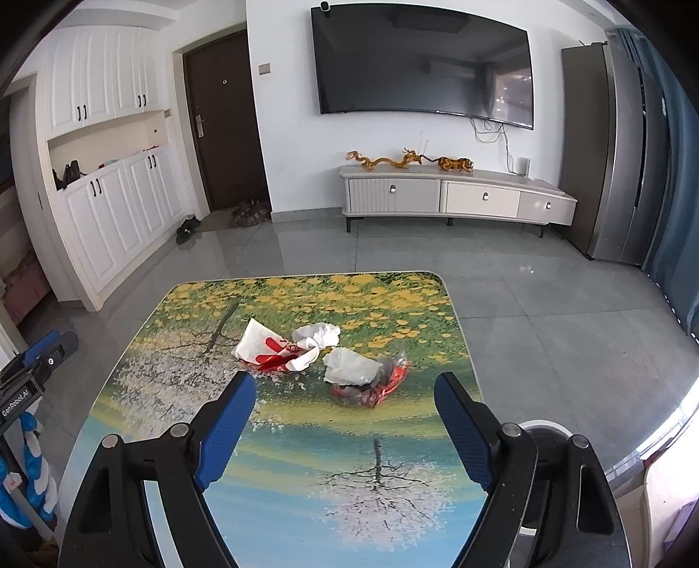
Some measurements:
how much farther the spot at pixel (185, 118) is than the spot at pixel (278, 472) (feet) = 5.4
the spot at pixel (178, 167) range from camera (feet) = 6.8
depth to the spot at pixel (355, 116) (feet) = 4.9
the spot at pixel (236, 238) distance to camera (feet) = 6.2
